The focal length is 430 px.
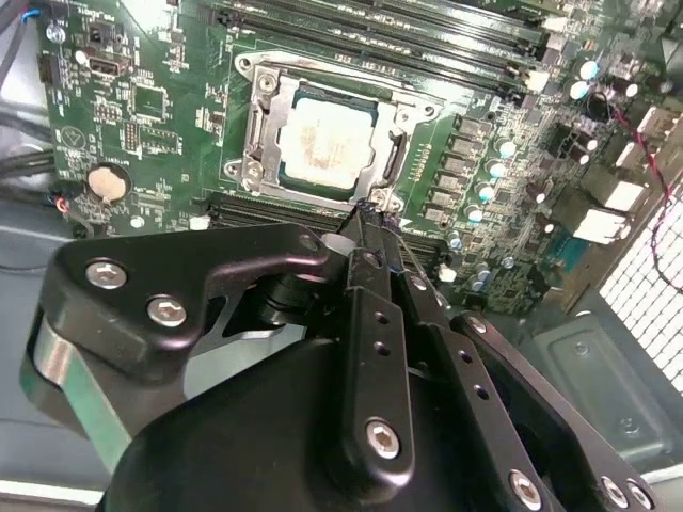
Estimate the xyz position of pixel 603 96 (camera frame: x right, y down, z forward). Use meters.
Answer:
(0.126, -0.075, 0.199)

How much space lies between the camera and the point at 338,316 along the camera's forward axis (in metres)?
0.10

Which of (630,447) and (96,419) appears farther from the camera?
(630,447)

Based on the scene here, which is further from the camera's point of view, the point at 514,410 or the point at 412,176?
the point at 412,176

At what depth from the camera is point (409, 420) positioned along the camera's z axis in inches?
2.67

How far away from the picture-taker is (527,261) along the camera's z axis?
26.8 cm

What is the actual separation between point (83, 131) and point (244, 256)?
18.4cm

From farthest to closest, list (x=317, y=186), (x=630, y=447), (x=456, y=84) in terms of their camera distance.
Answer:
(x=317, y=186)
(x=456, y=84)
(x=630, y=447)

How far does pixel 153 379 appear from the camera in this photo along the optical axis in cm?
6.8

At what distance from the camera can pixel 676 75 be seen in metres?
0.20

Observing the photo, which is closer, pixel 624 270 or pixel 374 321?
pixel 374 321

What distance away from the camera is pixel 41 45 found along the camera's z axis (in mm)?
198

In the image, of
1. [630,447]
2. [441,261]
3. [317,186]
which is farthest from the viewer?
[441,261]

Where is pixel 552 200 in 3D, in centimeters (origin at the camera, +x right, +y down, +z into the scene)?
(12.3, -3.1, 24.3)

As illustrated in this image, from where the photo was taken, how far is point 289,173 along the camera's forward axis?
226 millimetres

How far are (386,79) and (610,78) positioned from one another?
4.35 inches

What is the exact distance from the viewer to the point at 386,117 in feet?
0.69

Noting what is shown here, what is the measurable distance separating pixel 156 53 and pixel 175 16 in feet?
0.07

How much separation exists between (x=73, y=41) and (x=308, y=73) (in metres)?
0.11

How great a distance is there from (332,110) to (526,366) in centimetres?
15.0

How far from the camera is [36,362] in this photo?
7.4cm

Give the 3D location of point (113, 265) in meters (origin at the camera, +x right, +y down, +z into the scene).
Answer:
(-0.039, 0.002, 0.073)

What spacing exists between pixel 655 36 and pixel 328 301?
20.7 cm
